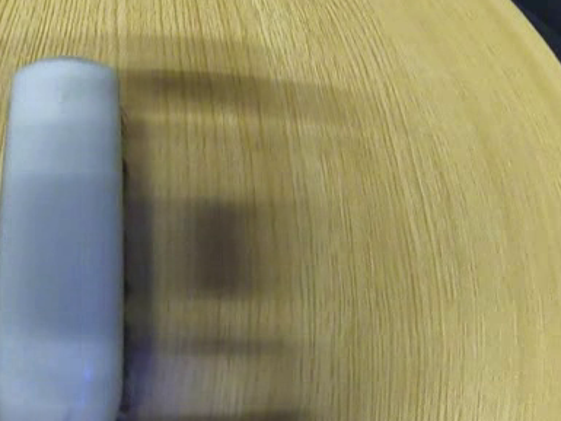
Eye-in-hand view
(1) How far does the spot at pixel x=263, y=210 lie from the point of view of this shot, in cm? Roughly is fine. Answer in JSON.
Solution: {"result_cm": 17}
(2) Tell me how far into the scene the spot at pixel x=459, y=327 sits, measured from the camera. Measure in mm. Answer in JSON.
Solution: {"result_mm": 183}
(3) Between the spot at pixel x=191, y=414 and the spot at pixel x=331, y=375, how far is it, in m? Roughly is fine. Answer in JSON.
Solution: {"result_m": 0.05}
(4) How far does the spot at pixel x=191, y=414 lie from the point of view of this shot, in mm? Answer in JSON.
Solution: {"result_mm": 136}
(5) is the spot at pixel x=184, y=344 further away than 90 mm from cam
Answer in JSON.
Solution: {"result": true}
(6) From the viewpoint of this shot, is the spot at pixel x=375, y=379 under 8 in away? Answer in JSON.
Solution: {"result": true}
